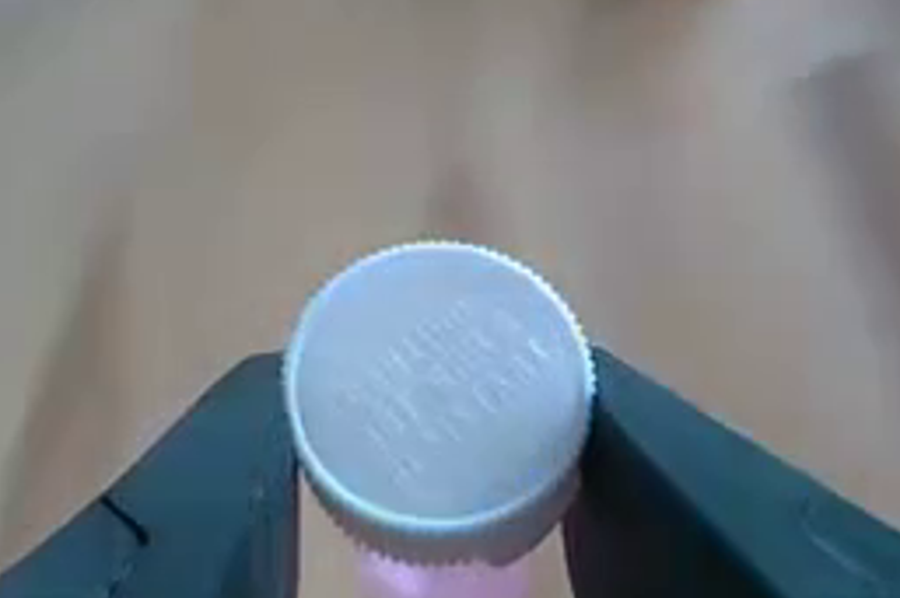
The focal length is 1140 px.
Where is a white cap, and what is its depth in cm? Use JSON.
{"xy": [439, 358], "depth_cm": 9.4}
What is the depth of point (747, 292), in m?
0.266
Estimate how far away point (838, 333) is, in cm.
25.4
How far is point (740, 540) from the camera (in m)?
0.068
